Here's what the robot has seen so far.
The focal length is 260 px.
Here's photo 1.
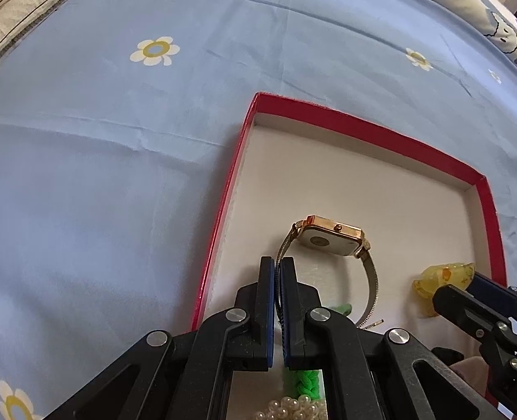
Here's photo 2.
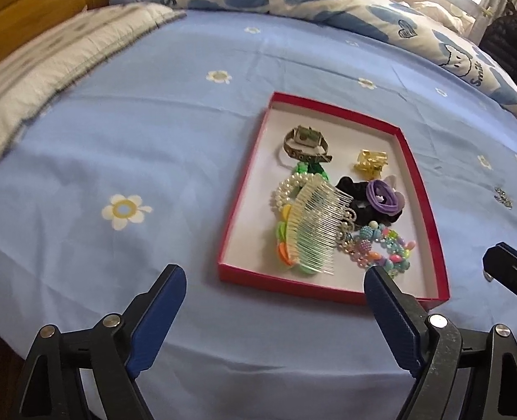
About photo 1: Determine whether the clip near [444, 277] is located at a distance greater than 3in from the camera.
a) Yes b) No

a)

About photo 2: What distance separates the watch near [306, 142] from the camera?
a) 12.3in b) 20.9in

a)

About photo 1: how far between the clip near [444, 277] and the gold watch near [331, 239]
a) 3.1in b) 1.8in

a)

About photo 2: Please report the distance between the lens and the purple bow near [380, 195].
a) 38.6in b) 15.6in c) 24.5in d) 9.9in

d)

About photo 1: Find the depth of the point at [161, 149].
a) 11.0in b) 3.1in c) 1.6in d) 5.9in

d)

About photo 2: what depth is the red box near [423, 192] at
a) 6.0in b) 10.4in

b)

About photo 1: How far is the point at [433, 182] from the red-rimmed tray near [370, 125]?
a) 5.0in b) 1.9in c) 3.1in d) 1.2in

c)

